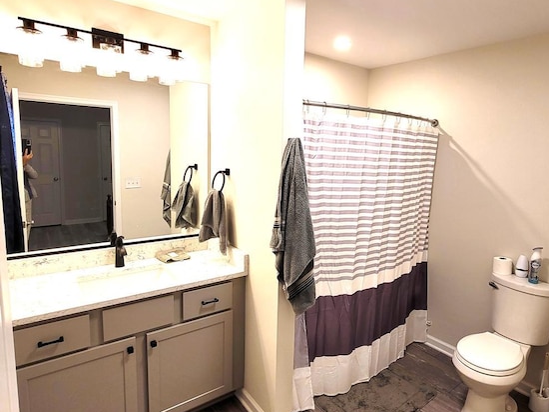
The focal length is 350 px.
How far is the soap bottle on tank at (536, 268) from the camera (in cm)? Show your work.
Endpoints: (536, 247), (532, 283)
Actual size ≈ 23.9 cm
Size in pixels = sqrt((536 - 532)^2 + (283 - 247)^2) = 36 px
Distance = focal length * actual size / size in pixels = 350 * 23.9 / 36 = 232.4 cm
